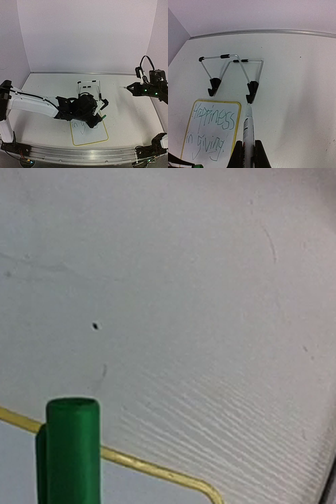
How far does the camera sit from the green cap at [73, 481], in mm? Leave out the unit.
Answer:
87
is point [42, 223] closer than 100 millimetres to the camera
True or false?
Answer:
False
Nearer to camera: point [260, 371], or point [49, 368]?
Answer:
point [49, 368]
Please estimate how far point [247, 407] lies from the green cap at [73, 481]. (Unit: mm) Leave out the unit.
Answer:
180
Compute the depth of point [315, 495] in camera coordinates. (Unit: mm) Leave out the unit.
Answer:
251
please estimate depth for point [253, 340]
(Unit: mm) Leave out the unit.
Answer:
271
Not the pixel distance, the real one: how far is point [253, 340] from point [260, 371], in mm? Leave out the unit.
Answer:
19
